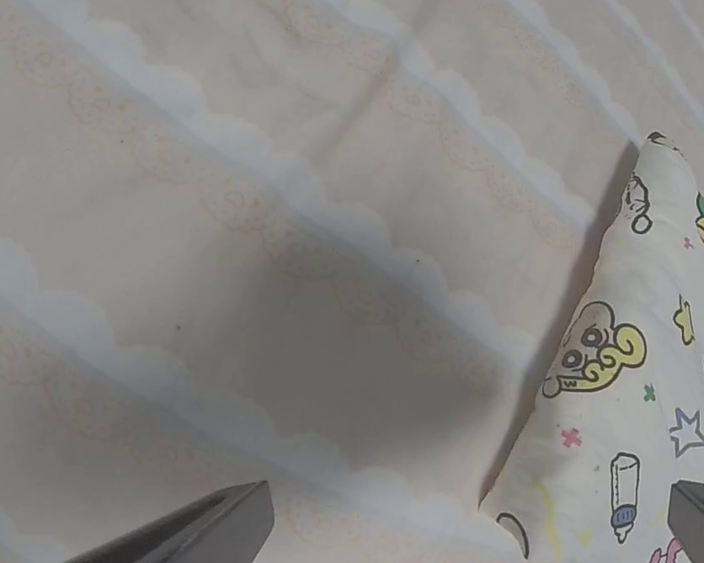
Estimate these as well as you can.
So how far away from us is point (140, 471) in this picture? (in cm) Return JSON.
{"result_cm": 13.3}
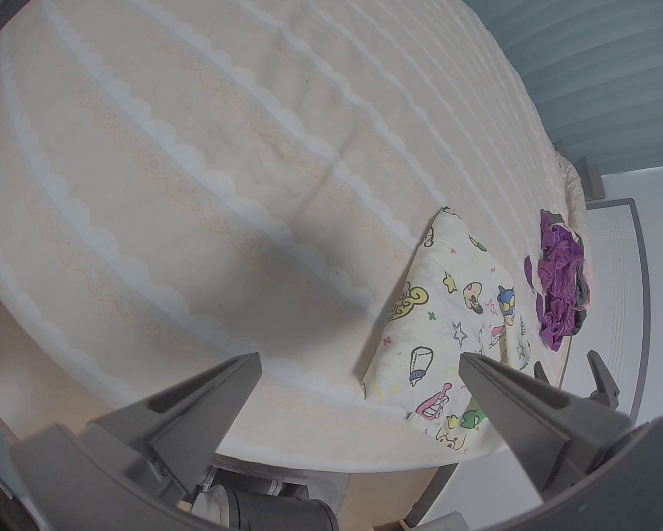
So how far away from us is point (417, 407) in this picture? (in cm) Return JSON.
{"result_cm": 17.2}
